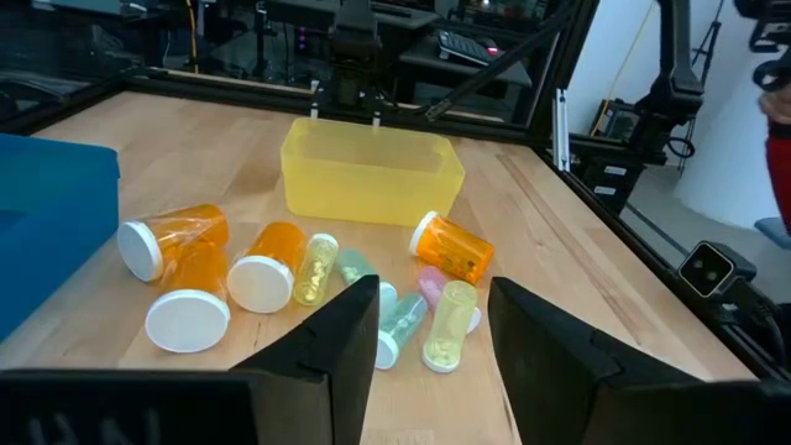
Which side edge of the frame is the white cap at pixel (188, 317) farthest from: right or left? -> right
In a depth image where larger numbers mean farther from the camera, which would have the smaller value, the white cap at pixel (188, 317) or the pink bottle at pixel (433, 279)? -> the white cap
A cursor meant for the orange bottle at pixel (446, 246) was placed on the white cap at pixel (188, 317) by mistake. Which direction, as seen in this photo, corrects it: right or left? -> right
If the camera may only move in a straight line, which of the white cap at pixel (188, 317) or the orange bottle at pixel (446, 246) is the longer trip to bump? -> the orange bottle
